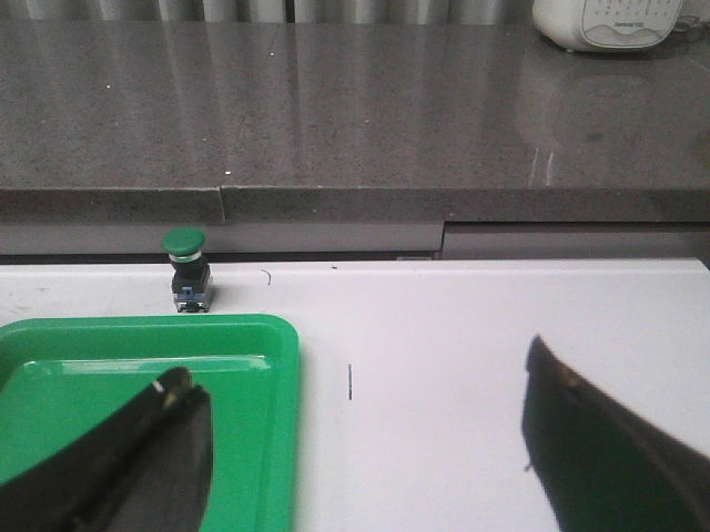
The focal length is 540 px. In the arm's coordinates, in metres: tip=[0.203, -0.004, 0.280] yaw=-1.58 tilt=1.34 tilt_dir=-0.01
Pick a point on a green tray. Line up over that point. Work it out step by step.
Green tray: at (72, 370)
Spot straight below the gripper: below the image
Error right in the image ≈ -0.244 m
Error up in the image ≈ 0.250 m
Image right, in the arm's axes = (cos(yaw), sin(yaw)) = (cos(-1.58), sin(-1.58)) = (-0.009, -1.000)
Image up, in the arm's axes = (-sin(yaw), cos(yaw)) = (1.000, -0.009)
Move = error right × image right + error up × image up = -0.244 × (-0.009, -1.000) + 0.250 × (1.000, -0.009) = (0.252, 0.242) m
Goal = tip + move = (0.203, -0.004) + (0.252, 0.242) = (0.455, 0.238) m
Distance to move = √(0.252² + 0.242²) = 0.349 m
Lined up before the move (within 0.02 m)? 0.349 ≥ 0.02, so no
